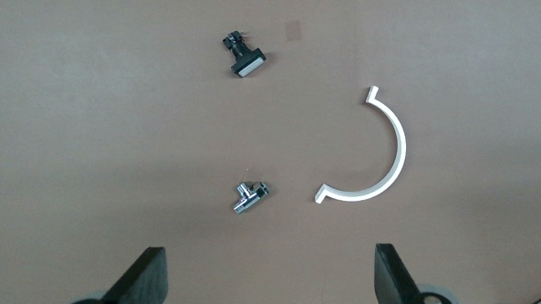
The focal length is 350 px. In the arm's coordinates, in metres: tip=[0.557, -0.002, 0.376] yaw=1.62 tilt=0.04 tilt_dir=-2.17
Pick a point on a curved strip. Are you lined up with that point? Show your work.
Curved strip: at (325, 191)
Spot straight below the gripper: (296, 144)
Gap right in the image: about 0.042 m
Gap up in the image: about -0.069 m
Image right, in the arm's axes = (cos(yaw), sin(yaw)) = (cos(1.62), sin(1.62)) = (-0.049, 0.999)
Image up, in the arm's axes = (-sin(yaw), cos(yaw)) = (-0.999, -0.049)
Move = gap right * image right + gap up * image up = 0.042 * (-0.049, 0.999) + (-0.069) * (-0.999, -0.049) = (0.067, 0.045) m
Goal = tip + move = (0.557, -0.002) + (0.067, 0.045) = (0.624, 0.043) m
Length of the move = sqrt(0.067^2 + 0.045^2) = 0.081 m
Lined up (within 0.02 m)? 0.081 >= 0.02, so no
